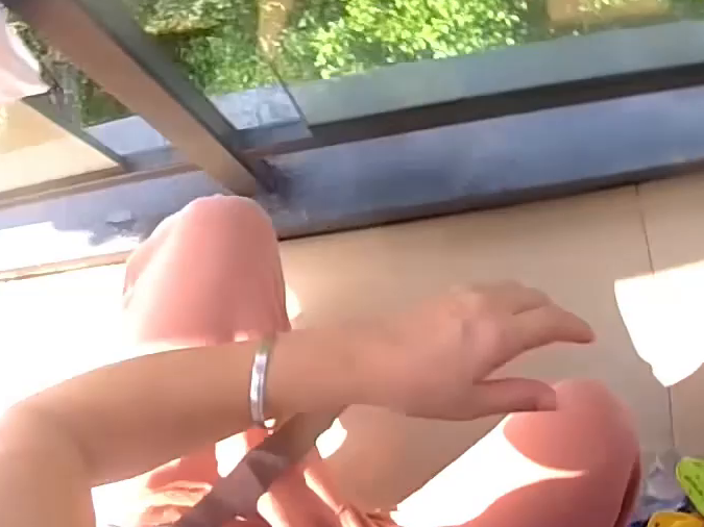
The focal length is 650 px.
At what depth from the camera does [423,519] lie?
491 millimetres

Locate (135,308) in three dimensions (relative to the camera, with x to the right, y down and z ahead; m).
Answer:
(-0.192, 0.041, 0.552)

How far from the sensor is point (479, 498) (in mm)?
488

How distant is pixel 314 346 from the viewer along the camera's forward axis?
335mm

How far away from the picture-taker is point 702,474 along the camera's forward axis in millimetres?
375

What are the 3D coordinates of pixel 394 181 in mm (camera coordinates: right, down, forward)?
(50, -94, 746)

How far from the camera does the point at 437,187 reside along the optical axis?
0.736m

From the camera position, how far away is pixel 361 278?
810 millimetres

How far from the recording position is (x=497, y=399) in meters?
0.330

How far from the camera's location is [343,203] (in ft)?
2.500

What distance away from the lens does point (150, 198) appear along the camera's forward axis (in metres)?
0.795

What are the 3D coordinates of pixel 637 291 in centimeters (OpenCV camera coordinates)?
(35.6, 3.9, 74.0)
